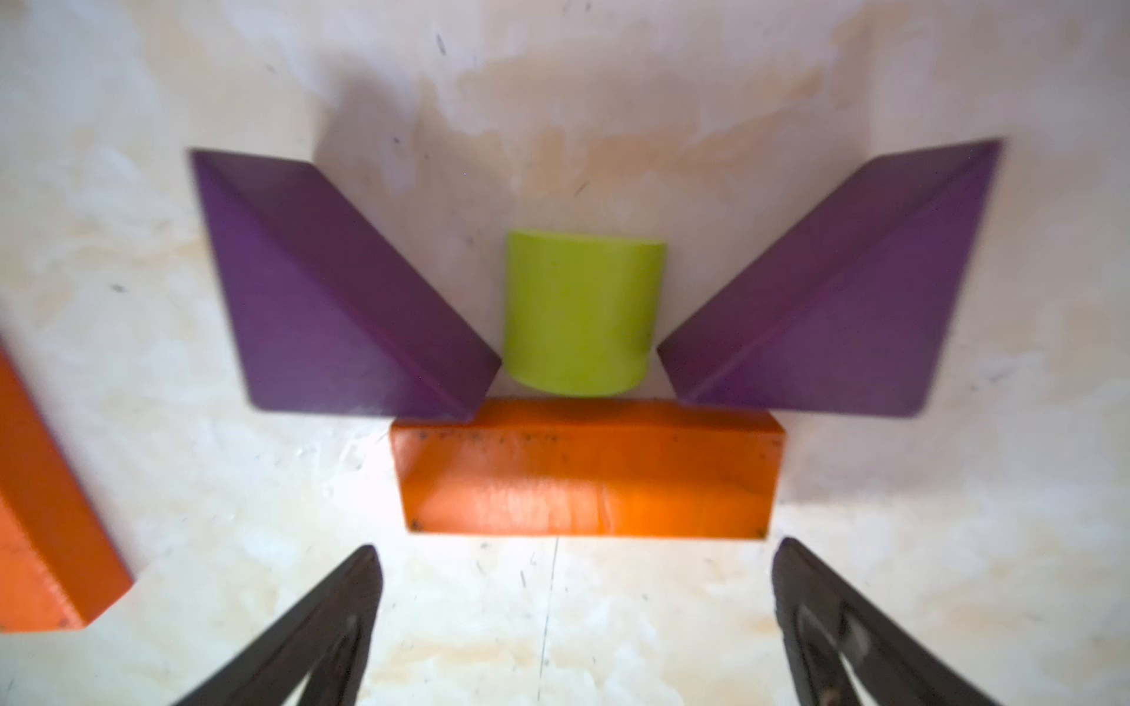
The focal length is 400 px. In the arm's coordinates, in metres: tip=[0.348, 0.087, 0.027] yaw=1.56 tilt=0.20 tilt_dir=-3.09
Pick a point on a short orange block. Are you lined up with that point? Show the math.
Short orange block: at (587, 470)
Where the gripper would land: (569, 516)
Offset right in the image ≈ 0.004 m
Offset up in the image ≈ 0.024 m
Image right, in the arm's axes = (cos(yaw), sin(yaw)) = (cos(1.56), sin(1.56)) = (0.011, 1.000)
Image up, in the arm's axes = (-sin(yaw), cos(yaw)) = (-1.000, 0.011)
Move = offset right × image right + offset up × image up = 0.004 × (0.011, 1.000) + 0.024 × (-1.000, 0.011) = (-0.024, 0.004) m
Target = tip + move = (0.348, 0.087) + (-0.024, 0.004) = (0.324, 0.091) m
Distance to move = √((-0.024)² + 0.004²) = 0.024 m
Lined up (within 0.02 m)? 0.024 ≥ 0.02, so no
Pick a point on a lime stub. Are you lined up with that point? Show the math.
Lime stub: at (581, 311)
Where the gripper would land: (569, 516)
Offset right in the image ≈ 0.002 m
Offset up in the image ≈ 0.060 m
Image right, in the arm's axes = (cos(yaw), sin(yaw)) = (cos(1.56), sin(1.56)) = (0.011, 1.000)
Image up, in the arm's axes = (-sin(yaw), cos(yaw)) = (-1.000, 0.011)
Move = offset right × image right + offset up × image up = 0.002 × (0.011, 1.000) + 0.060 × (-1.000, 0.011) = (-0.060, 0.003) m
Target = tip + move = (0.348, 0.087) + (-0.060, 0.003) = (0.288, 0.090) m
Distance to move = √((-0.060)² + 0.003²) = 0.060 m
Lined up (within 0.02 m)? 0.060 ≥ 0.02, so no
